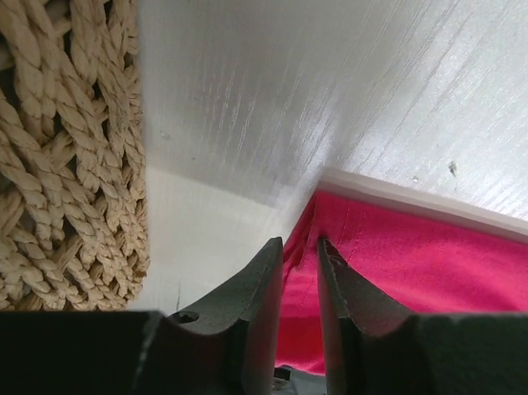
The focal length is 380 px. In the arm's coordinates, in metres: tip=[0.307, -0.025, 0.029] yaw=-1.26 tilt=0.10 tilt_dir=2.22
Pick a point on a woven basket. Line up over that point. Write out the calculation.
Woven basket: pixel (72, 243)
Spot straight below the gripper: (302, 214)
Gap right in the picture ≈ -0.061 m
Gap up in the picture ≈ 0.038 m (as if seen from straight overhead; perspective puts the point's pixel below the landing spot)
Picture right, in the arm's axes = (cos(yaw), sin(yaw)) = (cos(-1.26), sin(-1.26)) = (0.306, -0.952)
Picture up, in the arm's axes = (-sin(yaw), cos(yaw)) = (0.952, 0.306)
Move = gap right × picture right + gap up × picture up = -0.061 × (0.306, -0.952) + 0.038 × (0.952, 0.306) = (0.018, 0.070) m
Target = tip + move = (0.307, -0.025) + (0.018, 0.070) = (0.325, 0.045) m
Length of the move = √(0.018² + 0.070²) = 0.072 m
Lined up to begin with (within 0.02 m)? 0.072 ≥ 0.02, so no
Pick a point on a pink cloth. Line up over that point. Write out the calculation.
Pink cloth: pixel (436, 266)
Spot straight below the gripper: (302, 214)
Gap right in the picture ≈ 0.060 m
Gap up in the picture ≈ -0.018 m
Picture right, in the arm's axes = (cos(yaw), sin(yaw)) = (cos(-1.26), sin(-1.26)) = (0.306, -0.952)
Picture up, in the arm's axes = (-sin(yaw), cos(yaw)) = (0.952, 0.306)
Move = gap right × picture right + gap up × picture up = 0.060 × (0.306, -0.952) + (-0.018) × (0.952, 0.306) = (0.001, -0.063) m
Target = tip + move = (0.307, -0.025) + (0.001, -0.063) = (0.308, -0.088) m
Length of the move = √(0.001² + (-0.063)²) = 0.063 m
Lined up to begin with (within 0.02 m)? 0.063 ≥ 0.02, so no
